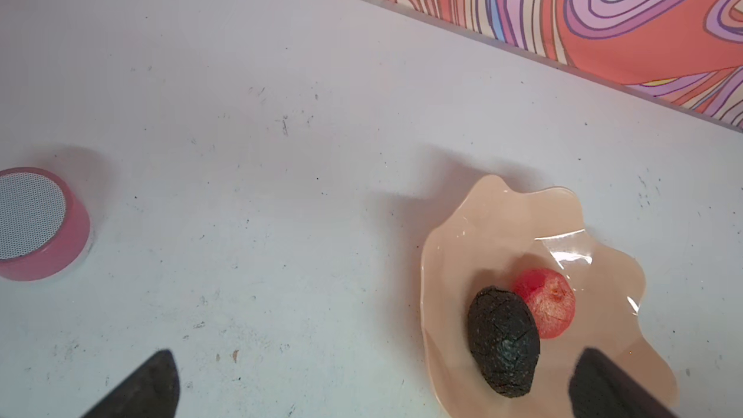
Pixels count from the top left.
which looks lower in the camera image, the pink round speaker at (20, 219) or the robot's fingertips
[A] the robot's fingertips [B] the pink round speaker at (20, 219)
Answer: A
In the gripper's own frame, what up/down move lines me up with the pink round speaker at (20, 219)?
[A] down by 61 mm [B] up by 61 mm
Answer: A
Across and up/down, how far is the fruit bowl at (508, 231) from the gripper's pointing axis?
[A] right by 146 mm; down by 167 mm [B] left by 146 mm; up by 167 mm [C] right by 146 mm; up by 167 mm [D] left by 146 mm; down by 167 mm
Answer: A
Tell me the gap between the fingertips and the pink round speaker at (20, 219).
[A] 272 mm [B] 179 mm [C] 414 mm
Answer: A
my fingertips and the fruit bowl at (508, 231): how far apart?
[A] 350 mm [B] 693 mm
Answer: A
